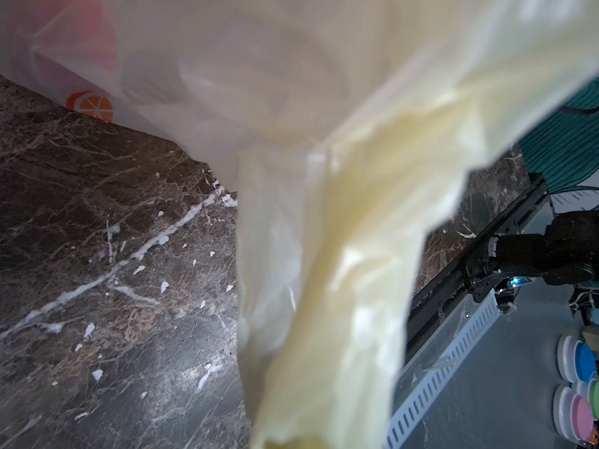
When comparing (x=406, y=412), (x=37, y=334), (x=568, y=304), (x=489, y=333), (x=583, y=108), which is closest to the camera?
(x=37, y=334)

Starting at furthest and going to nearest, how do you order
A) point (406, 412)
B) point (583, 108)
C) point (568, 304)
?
point (568, 304), point (583, 108), point (406, 412)

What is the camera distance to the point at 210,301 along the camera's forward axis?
0.229 m

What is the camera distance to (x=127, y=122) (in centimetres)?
20.5

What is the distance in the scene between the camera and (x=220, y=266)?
9.27 inches

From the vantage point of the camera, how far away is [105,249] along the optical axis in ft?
0.636

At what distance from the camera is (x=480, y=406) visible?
0.409 meters

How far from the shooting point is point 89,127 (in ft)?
0.638

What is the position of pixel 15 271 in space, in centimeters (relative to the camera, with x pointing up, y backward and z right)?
(-2.9, -16.8, -18.9)

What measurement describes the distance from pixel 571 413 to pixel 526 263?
0.340 m

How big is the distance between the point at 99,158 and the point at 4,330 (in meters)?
0.122

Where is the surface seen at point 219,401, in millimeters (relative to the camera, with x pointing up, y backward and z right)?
(-142, -225, -69)

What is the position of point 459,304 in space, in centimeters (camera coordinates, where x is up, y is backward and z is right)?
(-11.3, -40.8, 24.3)

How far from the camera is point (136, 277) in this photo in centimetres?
20.2

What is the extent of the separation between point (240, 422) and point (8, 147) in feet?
0.870

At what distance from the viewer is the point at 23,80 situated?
0.575 feet

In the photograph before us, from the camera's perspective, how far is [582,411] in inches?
20.22

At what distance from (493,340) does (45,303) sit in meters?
0.578

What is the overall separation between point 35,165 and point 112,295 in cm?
10.1

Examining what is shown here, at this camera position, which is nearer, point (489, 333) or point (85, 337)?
point (85, 337)

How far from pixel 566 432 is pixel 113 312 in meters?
0.786

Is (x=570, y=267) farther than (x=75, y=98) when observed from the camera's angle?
Yes

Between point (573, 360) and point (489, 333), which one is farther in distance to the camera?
point (573, 360)
